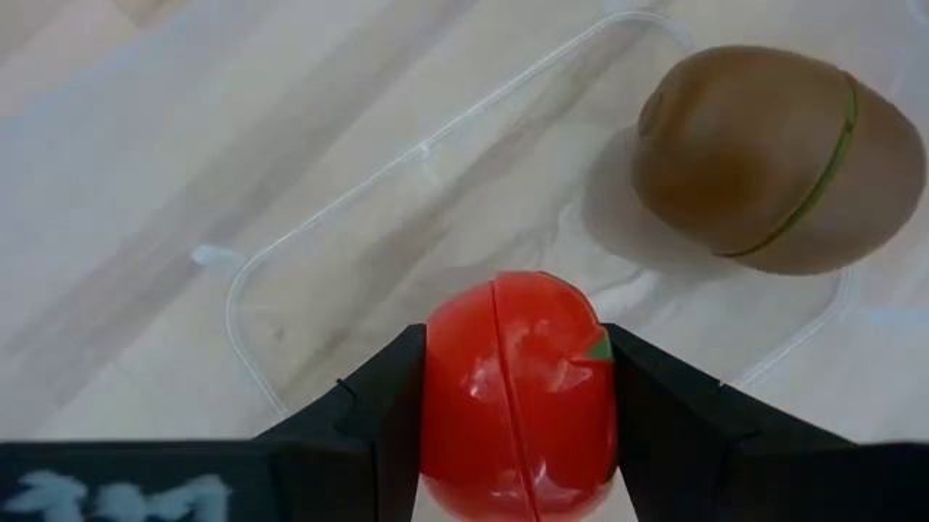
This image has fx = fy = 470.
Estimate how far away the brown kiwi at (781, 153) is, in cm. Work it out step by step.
Actual size ≈ 4.9 cm
Edges: (741, 262), (816, 59)
Apparent size = √((816 - 741)² + (262 - 59)²) = 216 px
Distance from the camera = focal length · actual size / apparent size = 470 · 4.9 / 216 = 10.7 cm
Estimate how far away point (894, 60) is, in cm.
15.4
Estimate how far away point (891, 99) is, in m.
0.153
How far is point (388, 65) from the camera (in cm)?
14.7
